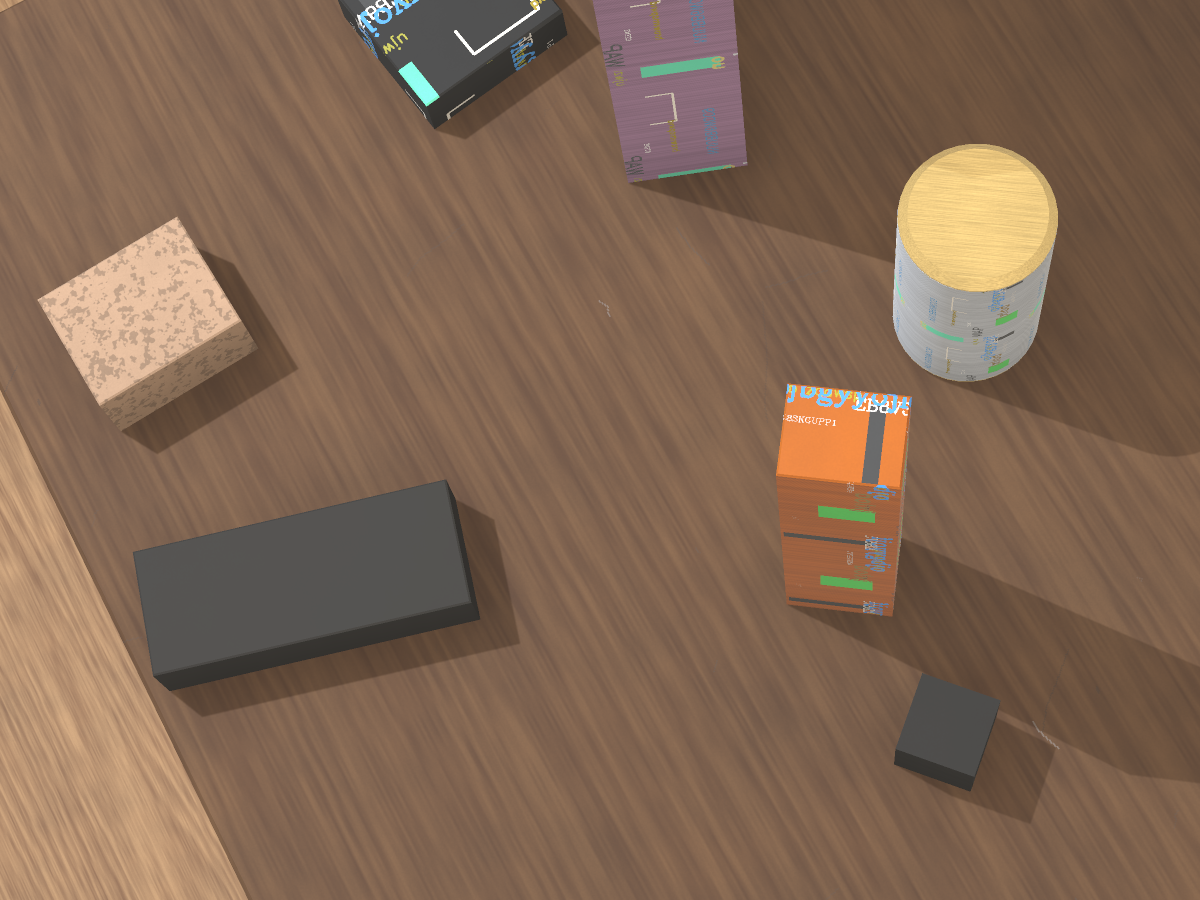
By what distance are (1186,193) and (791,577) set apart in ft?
0.886

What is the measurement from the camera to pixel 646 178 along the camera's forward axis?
1.246 m

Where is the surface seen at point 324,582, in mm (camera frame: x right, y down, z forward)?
(-121, 58, 1169)

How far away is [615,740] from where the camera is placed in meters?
1.169

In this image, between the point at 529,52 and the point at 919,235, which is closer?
the point at 919,235

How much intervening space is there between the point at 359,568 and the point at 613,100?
233 millimetres

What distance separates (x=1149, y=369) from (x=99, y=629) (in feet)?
3.189

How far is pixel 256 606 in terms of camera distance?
1.169m

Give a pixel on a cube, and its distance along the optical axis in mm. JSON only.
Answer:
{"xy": [946, 732], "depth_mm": 1123}

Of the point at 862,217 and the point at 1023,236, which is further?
the point at 862,217

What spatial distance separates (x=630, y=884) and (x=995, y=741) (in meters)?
0.170

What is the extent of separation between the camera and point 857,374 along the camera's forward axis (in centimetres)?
121.1

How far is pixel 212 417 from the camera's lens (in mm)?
1232

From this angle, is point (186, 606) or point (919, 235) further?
point (186, 606)

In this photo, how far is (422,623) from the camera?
1176mm

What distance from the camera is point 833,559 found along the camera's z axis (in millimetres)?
1097

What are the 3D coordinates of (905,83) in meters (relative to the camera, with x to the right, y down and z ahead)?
(0.144, -0.172, 1.252)

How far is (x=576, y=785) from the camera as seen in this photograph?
1.165 meters
